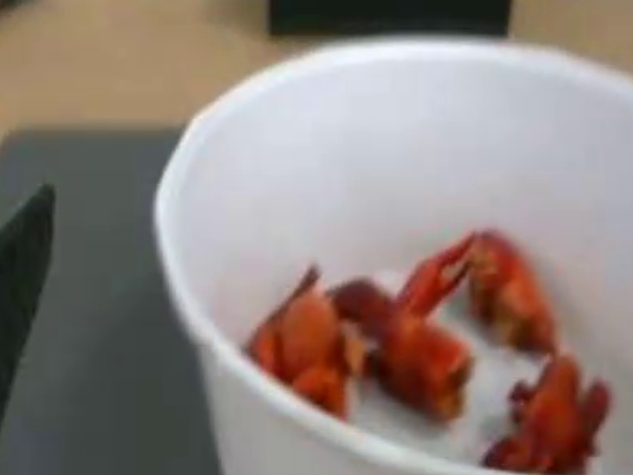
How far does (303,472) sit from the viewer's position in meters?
0.22

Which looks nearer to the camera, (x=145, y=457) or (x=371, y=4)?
(x=145, y=457)

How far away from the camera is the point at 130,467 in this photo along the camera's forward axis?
1.048ft

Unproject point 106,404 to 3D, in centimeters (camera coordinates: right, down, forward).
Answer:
(-9.2, 5.5, 34.4)

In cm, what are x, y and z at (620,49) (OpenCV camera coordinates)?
(24.5, -11.4, 64.5)

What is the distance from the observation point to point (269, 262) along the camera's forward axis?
348mm

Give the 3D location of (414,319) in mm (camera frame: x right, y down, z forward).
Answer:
(41, 26, 333)

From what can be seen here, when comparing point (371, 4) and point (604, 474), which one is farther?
point (371, 4)

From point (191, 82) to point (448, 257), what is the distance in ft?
0.92

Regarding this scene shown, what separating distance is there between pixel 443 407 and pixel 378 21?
370 millimetres

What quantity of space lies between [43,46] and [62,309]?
0.30 metres

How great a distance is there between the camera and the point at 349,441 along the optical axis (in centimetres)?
20.1

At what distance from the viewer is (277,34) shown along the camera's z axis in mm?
644

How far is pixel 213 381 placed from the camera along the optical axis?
0.799 feet

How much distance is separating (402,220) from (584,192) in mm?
83

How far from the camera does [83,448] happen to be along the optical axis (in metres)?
0.33

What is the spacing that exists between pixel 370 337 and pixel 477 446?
0.06 metres

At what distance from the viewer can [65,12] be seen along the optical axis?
0.69 meters

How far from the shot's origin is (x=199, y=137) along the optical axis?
317 mm

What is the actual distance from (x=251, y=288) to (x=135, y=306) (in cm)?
8.5
